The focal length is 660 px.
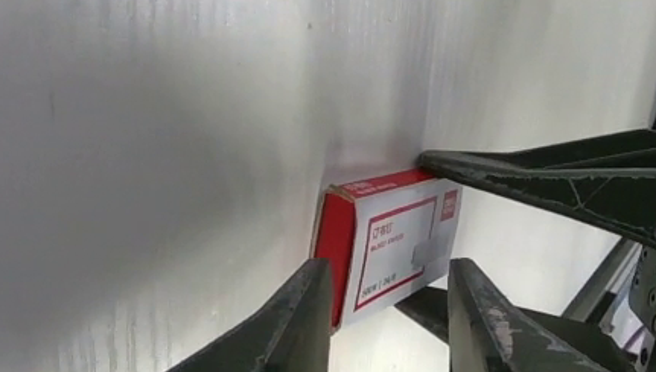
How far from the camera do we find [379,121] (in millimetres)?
186

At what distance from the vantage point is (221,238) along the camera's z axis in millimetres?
146

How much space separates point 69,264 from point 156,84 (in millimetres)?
34

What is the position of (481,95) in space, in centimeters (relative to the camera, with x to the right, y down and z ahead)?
(5.7, -3.4, 23.9)

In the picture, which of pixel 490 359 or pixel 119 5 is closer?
pixel 490 359

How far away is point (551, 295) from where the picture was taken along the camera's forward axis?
422 millimetres

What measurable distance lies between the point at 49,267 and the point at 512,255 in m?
0.25

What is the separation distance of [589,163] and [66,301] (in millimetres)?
143

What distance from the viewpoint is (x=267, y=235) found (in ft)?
0.52

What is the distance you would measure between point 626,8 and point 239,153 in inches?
12.89

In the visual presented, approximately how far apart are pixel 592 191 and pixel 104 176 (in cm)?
11.6

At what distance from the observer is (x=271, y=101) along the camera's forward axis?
146 mm

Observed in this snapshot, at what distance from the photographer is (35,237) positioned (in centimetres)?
11.0

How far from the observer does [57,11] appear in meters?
0.10

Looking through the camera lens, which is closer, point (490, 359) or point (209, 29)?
point (490, 359)

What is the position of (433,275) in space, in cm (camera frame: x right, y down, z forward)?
(3.6, 3.0, 21.8)

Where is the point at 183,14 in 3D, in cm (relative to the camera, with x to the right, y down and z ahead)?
(-2.6, -3.1, 12.1)

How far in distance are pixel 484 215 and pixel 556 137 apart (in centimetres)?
8.6

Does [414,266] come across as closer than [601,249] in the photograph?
Yes

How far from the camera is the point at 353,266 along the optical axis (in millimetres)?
175

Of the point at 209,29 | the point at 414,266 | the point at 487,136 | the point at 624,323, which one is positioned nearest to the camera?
the point at 209,29

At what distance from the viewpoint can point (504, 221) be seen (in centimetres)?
30.1

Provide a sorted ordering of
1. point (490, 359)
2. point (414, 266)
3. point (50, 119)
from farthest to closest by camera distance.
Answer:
point (414, 266) > point (50, 119) > point (490, 359)
